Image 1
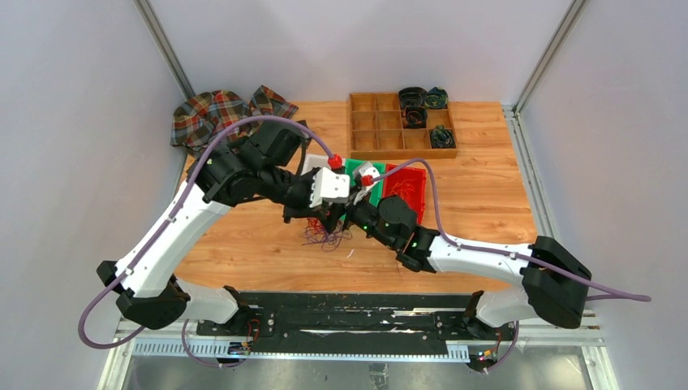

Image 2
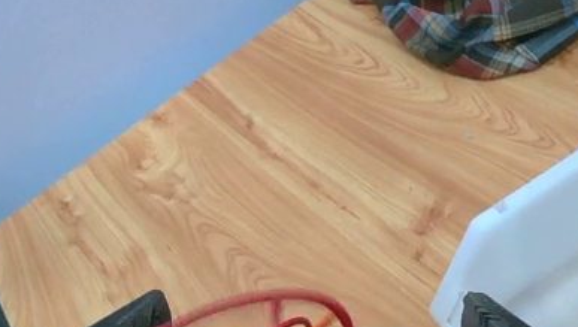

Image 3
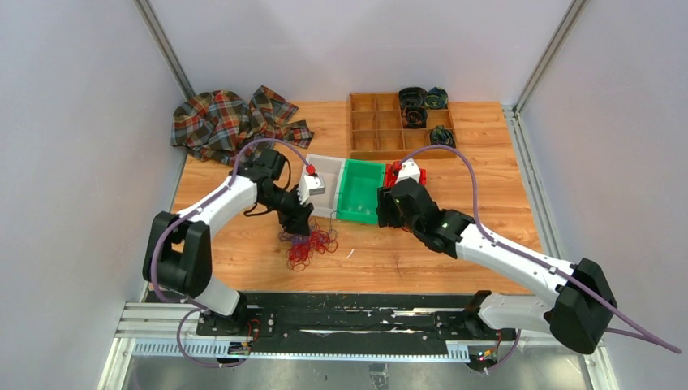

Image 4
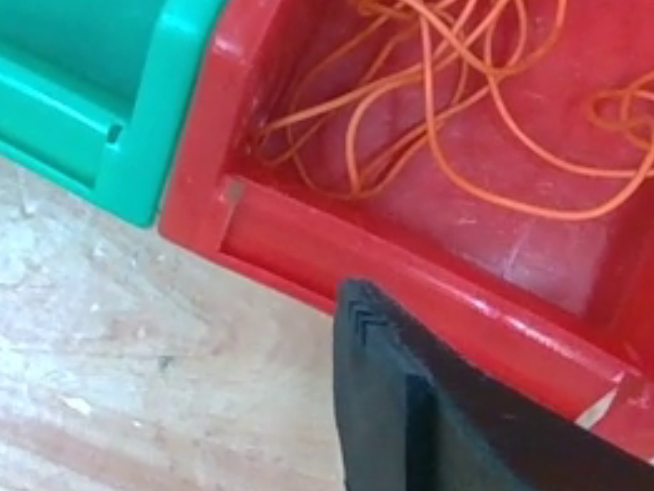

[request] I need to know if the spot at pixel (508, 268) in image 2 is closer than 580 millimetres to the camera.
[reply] Yep.
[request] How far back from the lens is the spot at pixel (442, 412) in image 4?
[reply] Approximately 99 millimetres.
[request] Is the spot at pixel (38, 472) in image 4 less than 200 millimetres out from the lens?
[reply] Nope.
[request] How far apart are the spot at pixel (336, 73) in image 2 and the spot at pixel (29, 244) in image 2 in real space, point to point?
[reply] Estimated: 313 millimetres.
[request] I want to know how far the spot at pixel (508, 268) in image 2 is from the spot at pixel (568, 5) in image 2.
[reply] 244 millimetres
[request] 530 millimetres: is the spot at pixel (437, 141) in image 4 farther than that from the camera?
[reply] Nope.
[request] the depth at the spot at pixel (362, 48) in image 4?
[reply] About 272 millimetres.
